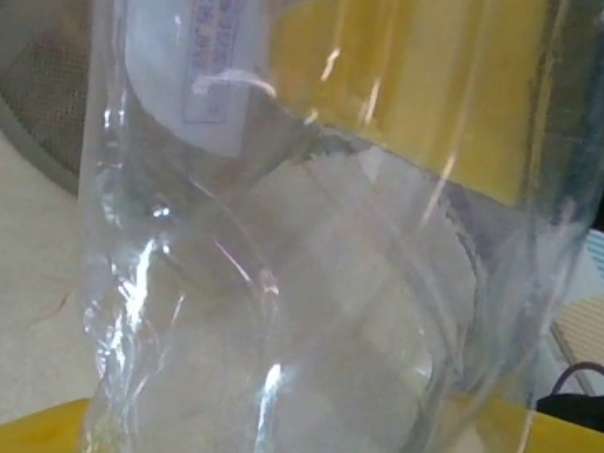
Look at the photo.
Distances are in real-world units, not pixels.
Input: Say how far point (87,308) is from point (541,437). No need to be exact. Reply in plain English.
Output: I'd say 295 millimetres.
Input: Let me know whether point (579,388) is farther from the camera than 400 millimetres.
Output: yes
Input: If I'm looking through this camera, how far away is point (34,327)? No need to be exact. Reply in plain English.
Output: That's 325 millimetres.
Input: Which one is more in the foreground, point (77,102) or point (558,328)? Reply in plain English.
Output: Closer: point (77,102)
